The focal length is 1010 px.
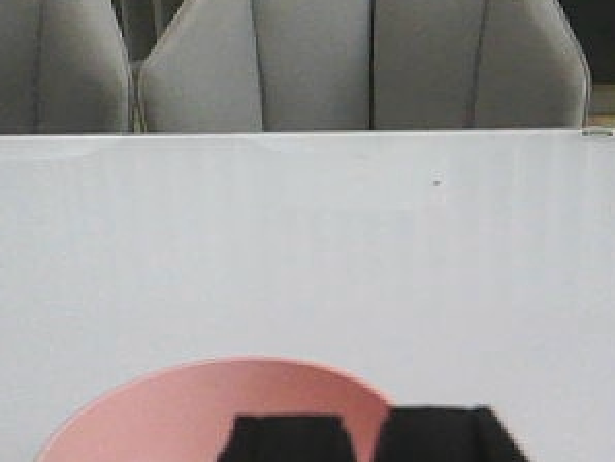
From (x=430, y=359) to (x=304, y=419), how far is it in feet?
1.405

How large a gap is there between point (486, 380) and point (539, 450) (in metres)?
0.061

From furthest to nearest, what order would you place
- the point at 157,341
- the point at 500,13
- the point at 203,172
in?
the point at 500,13 > the point at 203,172 > the point at 157,341

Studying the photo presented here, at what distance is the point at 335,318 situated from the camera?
1.892ft

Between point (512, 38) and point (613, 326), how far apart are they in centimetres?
55.9

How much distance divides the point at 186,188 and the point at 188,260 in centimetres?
13.2

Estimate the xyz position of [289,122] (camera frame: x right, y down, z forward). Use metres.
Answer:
(-0.020, -0.123, 1.145)

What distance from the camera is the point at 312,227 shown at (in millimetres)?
701

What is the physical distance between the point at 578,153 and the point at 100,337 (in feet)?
1.390

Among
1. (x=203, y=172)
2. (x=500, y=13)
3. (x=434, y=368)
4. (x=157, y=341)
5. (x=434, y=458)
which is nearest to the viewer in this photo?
(x=434, y=458)

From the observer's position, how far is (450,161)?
0.805 m

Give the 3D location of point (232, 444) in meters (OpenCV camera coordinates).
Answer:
(-0.008, 0.022, 0.106)

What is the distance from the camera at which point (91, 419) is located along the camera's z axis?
1.293 feet

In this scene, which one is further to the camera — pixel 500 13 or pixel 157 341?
pixel 500 13

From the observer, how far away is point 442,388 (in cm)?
50.3

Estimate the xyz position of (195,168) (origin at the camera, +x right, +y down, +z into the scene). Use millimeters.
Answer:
(-91, -51, 824)

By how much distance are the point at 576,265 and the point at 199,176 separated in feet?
1.042

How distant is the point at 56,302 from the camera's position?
2.016 ft

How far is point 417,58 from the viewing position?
1.118 meters

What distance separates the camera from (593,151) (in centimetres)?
80.5

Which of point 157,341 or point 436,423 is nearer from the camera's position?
point 436,423

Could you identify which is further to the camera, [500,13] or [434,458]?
[500,13]

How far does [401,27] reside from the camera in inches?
44.21
